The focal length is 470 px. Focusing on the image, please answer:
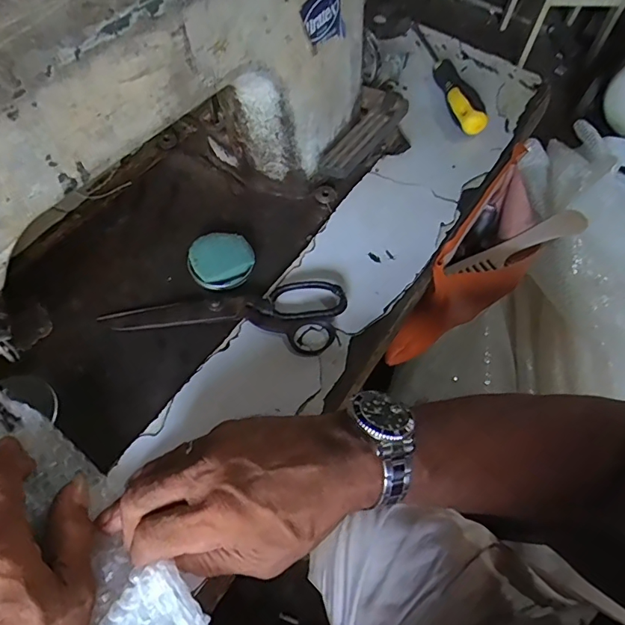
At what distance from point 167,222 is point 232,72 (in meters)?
0.17

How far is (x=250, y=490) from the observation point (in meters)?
0.25

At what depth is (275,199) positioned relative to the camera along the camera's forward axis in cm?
45.4

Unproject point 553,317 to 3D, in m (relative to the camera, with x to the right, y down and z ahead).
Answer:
(0.463, 0.009, 0.907)

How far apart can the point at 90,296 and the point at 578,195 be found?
99.9 cm

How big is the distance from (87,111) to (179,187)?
23.0 centimetres

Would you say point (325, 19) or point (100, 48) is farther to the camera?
point (325, 19)

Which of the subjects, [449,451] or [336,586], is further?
[336,586]

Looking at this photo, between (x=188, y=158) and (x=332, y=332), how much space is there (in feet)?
0.79

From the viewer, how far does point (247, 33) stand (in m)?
0.28

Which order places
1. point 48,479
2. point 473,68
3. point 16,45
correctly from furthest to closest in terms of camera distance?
point 473,68
point 48,479
point 16,45

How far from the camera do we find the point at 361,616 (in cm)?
46.7

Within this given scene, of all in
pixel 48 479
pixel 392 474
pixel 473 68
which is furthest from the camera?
pixel 473 68

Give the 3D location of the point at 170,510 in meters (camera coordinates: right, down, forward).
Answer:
(-0.075, 0.105, 0.251)

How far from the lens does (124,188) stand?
0.45m

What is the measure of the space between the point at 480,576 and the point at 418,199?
0.38 metres

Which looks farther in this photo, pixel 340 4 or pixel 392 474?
pixel 340 4

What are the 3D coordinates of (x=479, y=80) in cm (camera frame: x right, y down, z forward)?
(19.5, -27.1, 55.2)

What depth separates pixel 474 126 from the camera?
1.573 ft

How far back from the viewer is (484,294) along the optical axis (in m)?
0.49

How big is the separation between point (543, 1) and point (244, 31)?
190.8 centimetres

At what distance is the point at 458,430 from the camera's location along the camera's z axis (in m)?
0.31

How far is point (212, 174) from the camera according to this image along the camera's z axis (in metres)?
0.46
